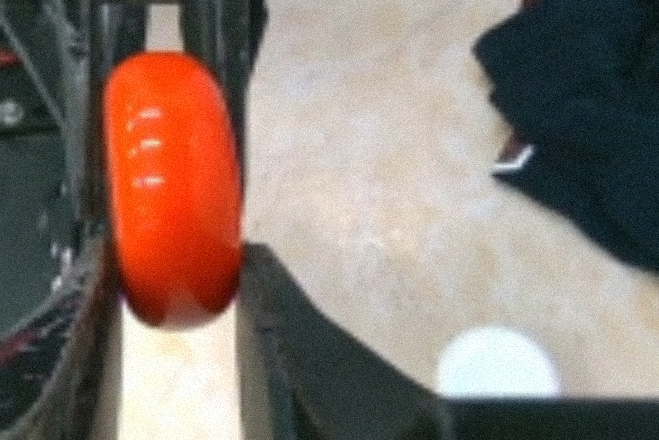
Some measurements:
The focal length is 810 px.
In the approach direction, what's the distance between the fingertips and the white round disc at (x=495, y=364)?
6.4 centimetres.
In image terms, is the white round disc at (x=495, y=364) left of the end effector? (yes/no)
No.
